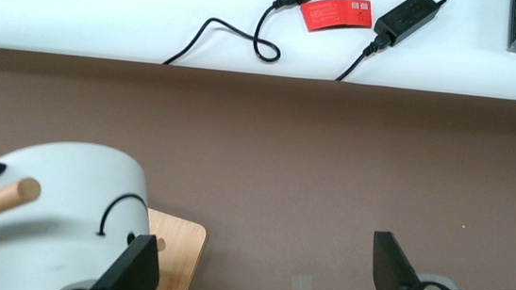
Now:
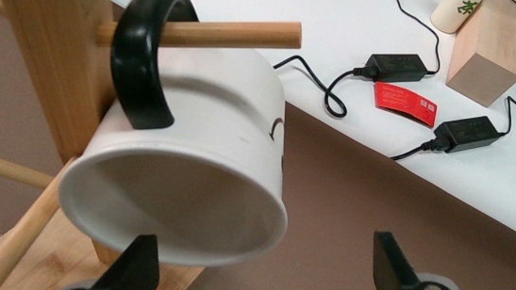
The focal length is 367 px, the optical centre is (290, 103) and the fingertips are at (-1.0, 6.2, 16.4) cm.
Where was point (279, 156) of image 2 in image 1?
[118, 244]
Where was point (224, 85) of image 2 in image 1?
[30, 217]
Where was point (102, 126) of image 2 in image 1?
out of view
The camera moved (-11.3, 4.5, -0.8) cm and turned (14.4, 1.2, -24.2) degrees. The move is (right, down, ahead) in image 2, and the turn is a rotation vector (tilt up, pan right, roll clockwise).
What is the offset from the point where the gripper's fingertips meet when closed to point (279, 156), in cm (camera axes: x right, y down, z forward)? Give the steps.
Same point in image 1: (118, 244)
Lens distortion: small
With the camera's turn undone = (118, 244) rotated by (-14.4, -1.2, 24.2) degrees = (20, 262)
Shift in x = 20 − 279 = -259 px
Pixels from centre = 20 − 290 = -270 px
Depth = (focal length × move right − pixels from centre × move ahead) / shift = (367 × (-11.3) − (-270) × (-0.8)) / (-259) = (-4147.1 − 216) / (-259) = -4363.1 / (-259) = 16.8 cm
Right of the camera = (x − centre x) × depth / focal length = (279 − 290) × 16.8 / 367 = -0.5 cm
Down from the camera = (y − centre y) × depth / focal length = (156 − 103) × 16.8 / 367 = 2.4 cm
Offset = (right, down, depth) − fingertips = (-0.5, 2.4, 16.8) − (-1.0, 6.2, 16.4) = (0.5, -3.8, 0.4) cm
If I closed now, would that point be between the fingertips? no
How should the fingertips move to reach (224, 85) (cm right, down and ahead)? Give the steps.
Same point in image 1: (30, 217)
Lens distortion: small
With the camera's turn undone = (30, 217) rotated by (-14.4, -1.2, 24.2) degrees = (-48, 192)
Shift in x = -48 − 224 = -272 px
Pixels from centre = -48 − 290 = -338 px
Depth = (focal length × move right − pixels from centre × move ahead) / shift = (367 × (-11.3) − (-338) × (-0.8)) / (-272) = (-4147.1 − 270.4) / (-272) = -4417.5 / (-272) = 16.2 cm
Right of the camera = (x − centre x) × depth / focal length = (224 − 290) × 16.2 / 367 = -2.9 cm
Down from the camera = (y − centre y) × depth / focal length = (85 − 103) × 16.2 / 367 = -0.8 cm
Offset = (right, down, depth) − fingertips = (-2.9, -0.8, 16.2) − (-1.0, 6.2, 16.4) = (-1.9, -7.0, -0.2) cm
If I closed now, would that point be between the fingertips? no
